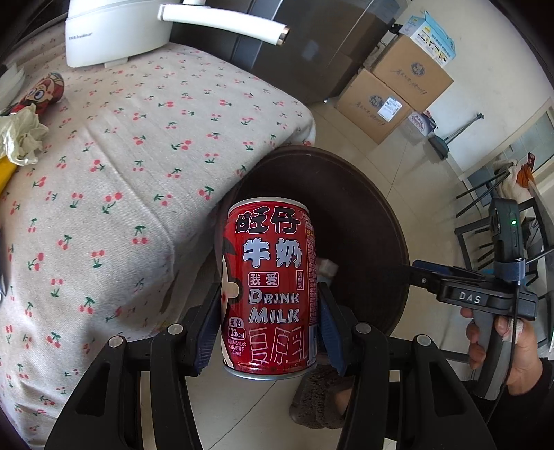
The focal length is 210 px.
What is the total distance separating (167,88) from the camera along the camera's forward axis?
189 millimetres

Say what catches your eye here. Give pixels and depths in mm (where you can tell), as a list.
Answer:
- white appliance (114,31)
- dark brown bin (381,207): 288 mm
- crumpled tissue (20,138)
- cherry-print cloth (121,155): 133 mm
- red milk can (272,287): 88 mm

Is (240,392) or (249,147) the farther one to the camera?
(240,392)

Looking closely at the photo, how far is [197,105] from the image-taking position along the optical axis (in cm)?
19.0

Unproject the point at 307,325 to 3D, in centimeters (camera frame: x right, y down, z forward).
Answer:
(1.7, 4.1, 8.9)

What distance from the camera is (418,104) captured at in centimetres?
71.2

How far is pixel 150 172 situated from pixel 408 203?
1.111m

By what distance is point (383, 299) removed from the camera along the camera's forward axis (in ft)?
0.846

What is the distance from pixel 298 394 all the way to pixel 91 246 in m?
0.494

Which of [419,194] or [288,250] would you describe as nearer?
[288,250]

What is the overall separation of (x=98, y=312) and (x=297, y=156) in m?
0.263

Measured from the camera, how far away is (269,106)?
0.755ft

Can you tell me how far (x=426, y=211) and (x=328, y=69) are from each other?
0.925 m

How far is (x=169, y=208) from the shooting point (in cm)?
13.1

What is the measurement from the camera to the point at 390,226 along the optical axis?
28.3 centimetres

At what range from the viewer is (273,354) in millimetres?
79

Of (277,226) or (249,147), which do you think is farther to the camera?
(249,147)

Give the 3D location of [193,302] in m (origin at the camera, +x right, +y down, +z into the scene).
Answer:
(-0.152, 0.135, 0.382)
